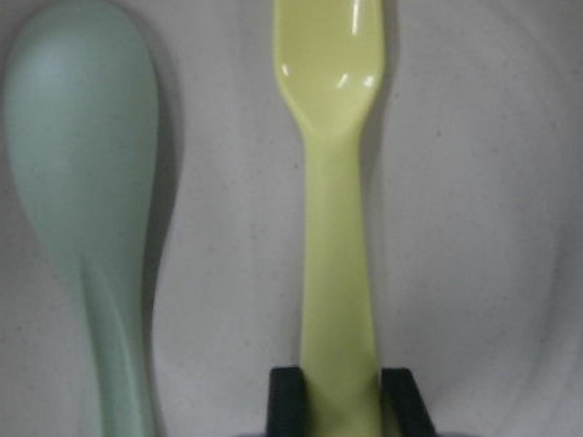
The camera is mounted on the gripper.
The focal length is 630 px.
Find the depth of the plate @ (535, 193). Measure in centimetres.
15.7 centimetres
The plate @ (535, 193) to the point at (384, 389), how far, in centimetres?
6.1 centimetres
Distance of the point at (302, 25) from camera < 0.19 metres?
Yes
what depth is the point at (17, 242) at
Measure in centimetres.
16.3 centimetres
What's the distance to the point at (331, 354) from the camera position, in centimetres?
15.2 centimetres
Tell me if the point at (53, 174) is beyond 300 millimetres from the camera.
No
